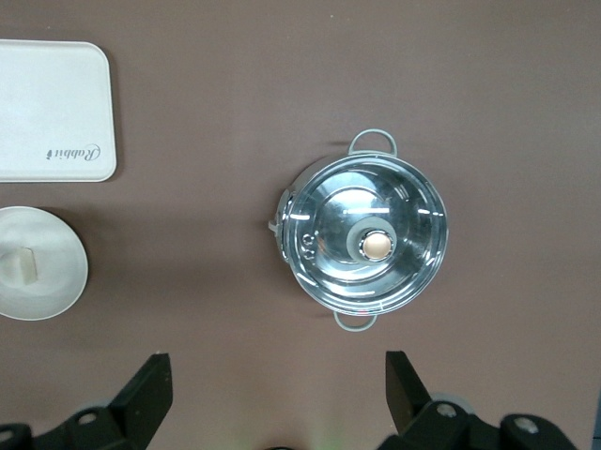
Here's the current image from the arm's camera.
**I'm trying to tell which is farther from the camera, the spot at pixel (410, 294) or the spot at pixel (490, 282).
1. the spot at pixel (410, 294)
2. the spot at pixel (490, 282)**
2

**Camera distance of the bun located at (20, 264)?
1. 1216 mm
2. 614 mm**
2

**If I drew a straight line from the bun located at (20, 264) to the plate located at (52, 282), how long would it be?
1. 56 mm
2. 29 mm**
1

